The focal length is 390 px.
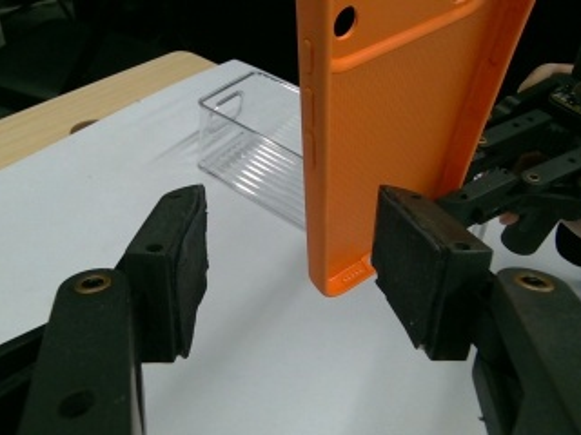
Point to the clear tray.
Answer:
(255, 144)

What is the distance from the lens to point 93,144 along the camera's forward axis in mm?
381

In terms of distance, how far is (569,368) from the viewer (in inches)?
2.16

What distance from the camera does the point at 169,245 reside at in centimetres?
7.6

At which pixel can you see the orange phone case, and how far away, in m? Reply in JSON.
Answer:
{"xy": [400, 136], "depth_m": 0.132}

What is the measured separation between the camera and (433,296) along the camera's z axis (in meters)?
0.08

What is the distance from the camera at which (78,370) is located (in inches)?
2.04

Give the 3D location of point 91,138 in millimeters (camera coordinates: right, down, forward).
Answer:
(-202, -80, 386)

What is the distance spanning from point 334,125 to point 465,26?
5.0 centimetres

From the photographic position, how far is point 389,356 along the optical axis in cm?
29.6

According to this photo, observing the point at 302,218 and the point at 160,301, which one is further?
the point at 302,218

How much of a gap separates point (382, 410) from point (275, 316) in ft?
0.32

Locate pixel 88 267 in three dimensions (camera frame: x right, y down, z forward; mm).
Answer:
(-154, 38, 288)

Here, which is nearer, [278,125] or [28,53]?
[278,125]

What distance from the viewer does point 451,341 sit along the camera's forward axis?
8.3 cm

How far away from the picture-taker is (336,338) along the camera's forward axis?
0.973 feet

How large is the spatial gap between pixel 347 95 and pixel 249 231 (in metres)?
0.25

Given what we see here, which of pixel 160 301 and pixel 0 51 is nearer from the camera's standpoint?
pixel 160 301

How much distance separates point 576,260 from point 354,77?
10.06 inches
